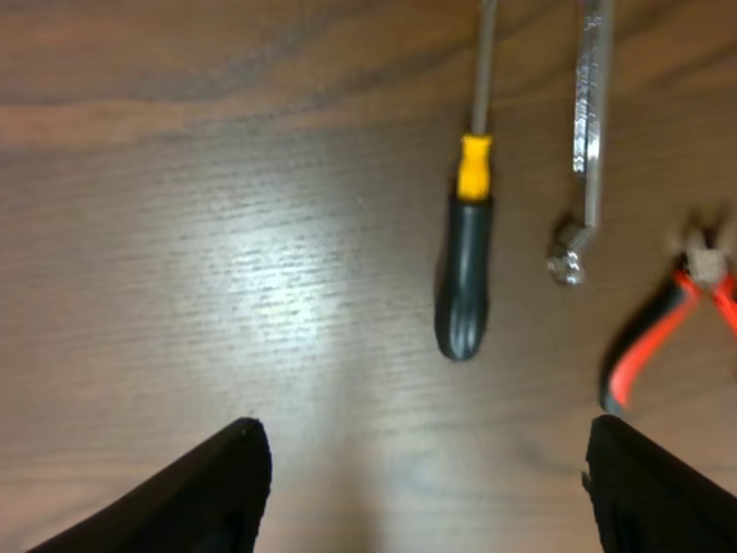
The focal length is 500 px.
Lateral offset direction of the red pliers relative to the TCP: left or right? Right for the red pliers.
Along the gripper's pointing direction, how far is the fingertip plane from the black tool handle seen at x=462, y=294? 112 mm more.
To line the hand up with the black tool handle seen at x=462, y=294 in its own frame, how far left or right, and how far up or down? Move the gripper 17 mm to the right and 22 mm down.
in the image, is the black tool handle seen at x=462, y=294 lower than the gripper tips No.
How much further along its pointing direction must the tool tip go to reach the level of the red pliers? About 127 mm, forward only.
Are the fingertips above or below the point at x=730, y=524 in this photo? The fingertips appear above the point at x=730, y=524 in the photo.
